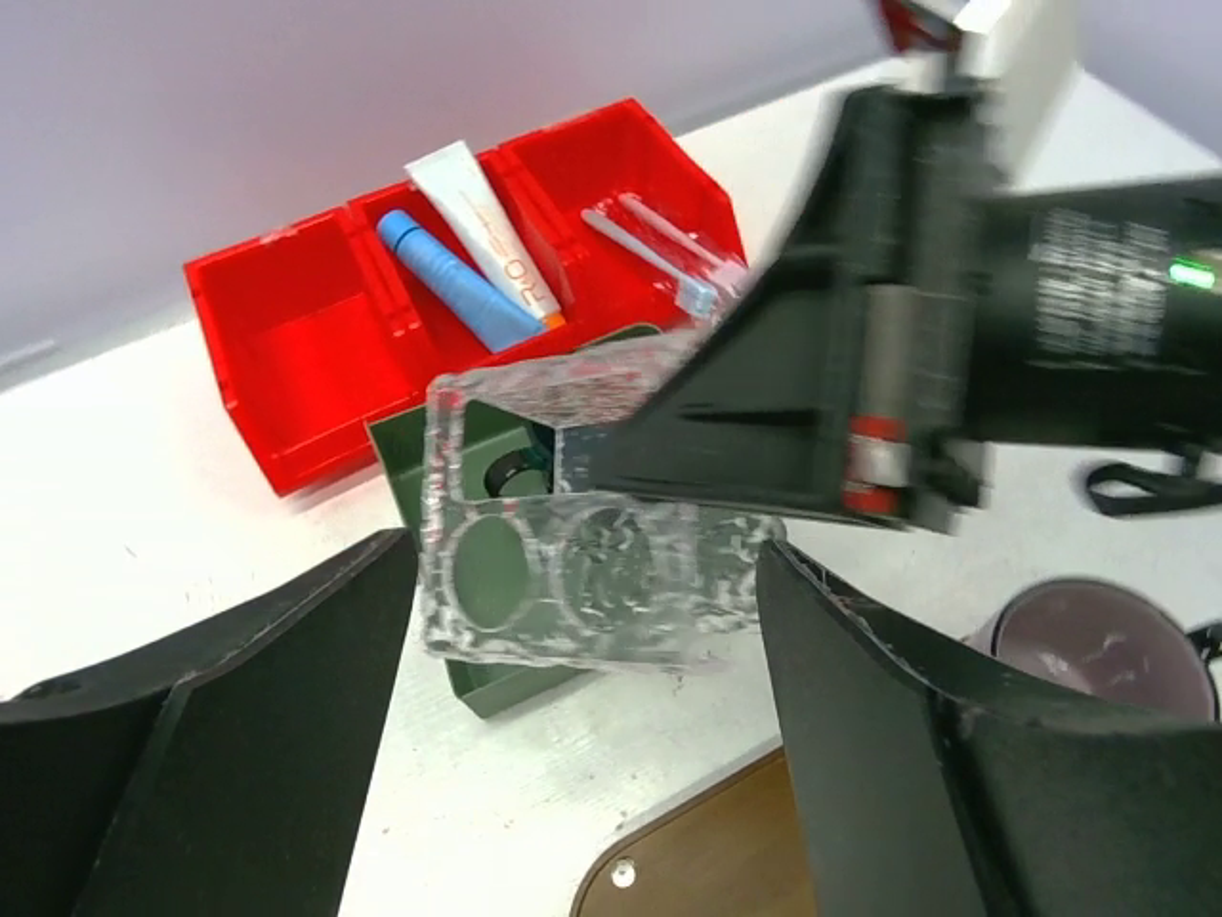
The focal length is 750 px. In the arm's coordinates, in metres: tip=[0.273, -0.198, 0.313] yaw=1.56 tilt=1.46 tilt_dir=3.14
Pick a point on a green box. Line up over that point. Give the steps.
Green box: pixel (489, 688)
Where the gripper would land: (629, 804)
Error right in the picture ≈ -0.071 m
Error up in the picture ≈ 0.048 m
Picture right, in the arm's axes = (cos(yaw), sin(yaw)) = (cos(1.56), sin(1.56)) = (0.011, 1.000)
Picture up, in the arm's axes = (-sin(yaw), cos(yaw)) = (-1.000, 0.011)
Move = error right · picture right + error up · picture up = -0.071 · (0.011, 1.000) + 0.048 · (-1.000, 0.011) = (-0.049, -0.070) m
New position = tip + move = (0.273, -0.198) + (-0.049, -0.070) = (0.224, -0.268) m
Length of the move = √((-0.049)² + (-0.070)²) = 0.085 m
Already lined up (within 0.02 m)? 0.085 ≥ 0.02, so no
